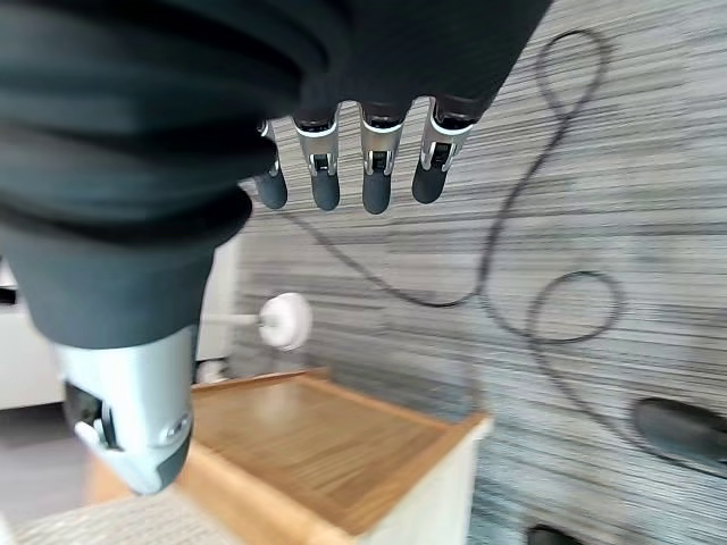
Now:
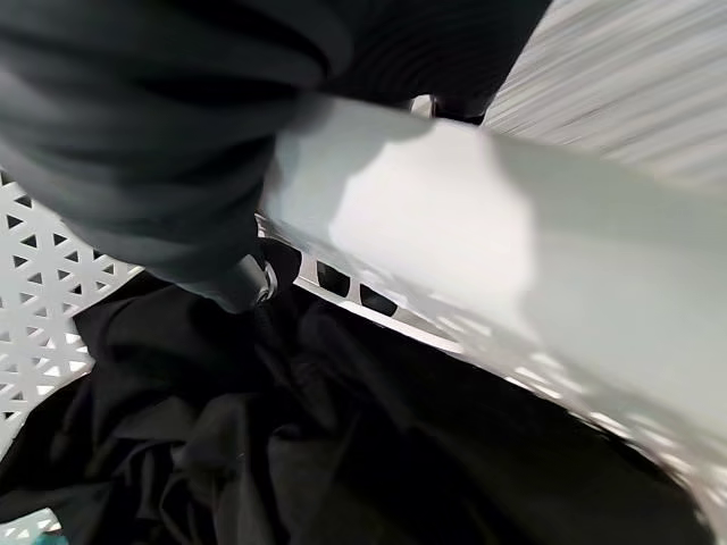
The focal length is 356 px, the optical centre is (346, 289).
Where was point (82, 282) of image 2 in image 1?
out of view
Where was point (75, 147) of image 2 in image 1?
on the gripper
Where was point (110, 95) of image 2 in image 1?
on the gripper
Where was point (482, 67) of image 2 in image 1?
on the gripper
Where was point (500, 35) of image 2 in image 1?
on the gripper
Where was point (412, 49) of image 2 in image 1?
on the gripper
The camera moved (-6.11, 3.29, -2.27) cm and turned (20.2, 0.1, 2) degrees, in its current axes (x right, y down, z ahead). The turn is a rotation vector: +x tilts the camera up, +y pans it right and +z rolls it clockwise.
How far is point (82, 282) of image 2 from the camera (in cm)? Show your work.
In image 1: out of view, so can't triangulate
Depth ≈ 19.0 cm
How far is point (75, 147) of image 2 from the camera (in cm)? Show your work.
In image 1: it moves with the camera, so can't triangulate
Depth ≈ 4.4 cm
